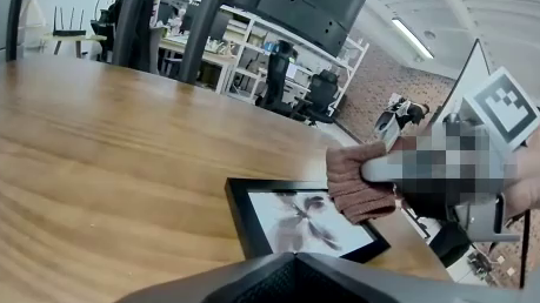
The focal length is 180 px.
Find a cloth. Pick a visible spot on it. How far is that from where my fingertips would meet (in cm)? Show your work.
Where the fingertips would meet: at (299, 245), depth ≈ 11.0 cm
Cloth: at (360, 182), depth ≈ 19.5 cm
Forward = object depth − fingertip depth = 19.5 − 11.0 = 8.5 cm
Right of the fingertips ≈ 7.6 cm
Down from the fingertips ≈ -3.2 cm
Total distance = √(forward² + right² + down²) = √(8.5² + 7.6² + (-3.2)²) = 11.8 cm
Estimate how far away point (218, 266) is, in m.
0.103
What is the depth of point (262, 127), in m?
0.347
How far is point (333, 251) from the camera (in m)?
0.142
